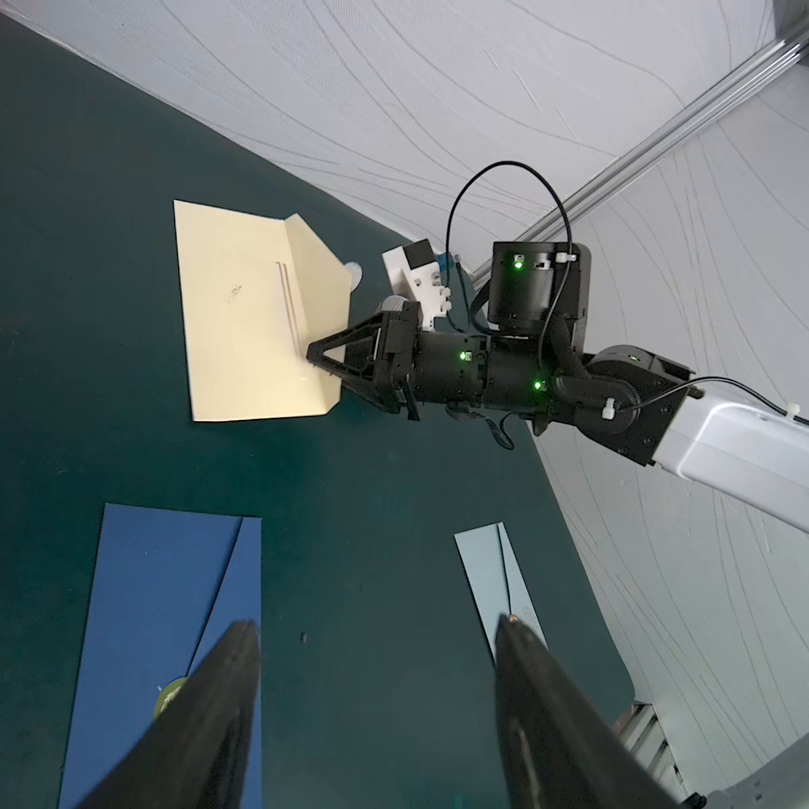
Q: What is the fingertip distance to the cream envelope, in cm?
A: 42.3 cm
